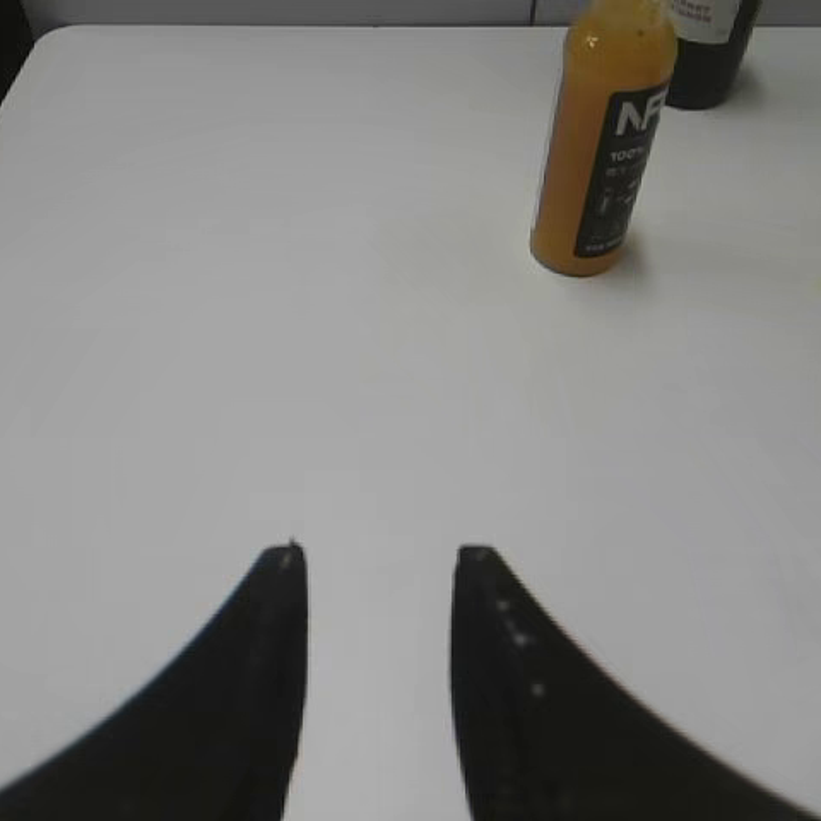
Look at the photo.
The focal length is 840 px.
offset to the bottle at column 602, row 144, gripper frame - Right 9.9 centimetres; up 4.3 centimetres; forward 27.8 centimetres.
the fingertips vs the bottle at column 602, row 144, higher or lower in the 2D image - Lower.
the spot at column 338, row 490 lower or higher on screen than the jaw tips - Higher.
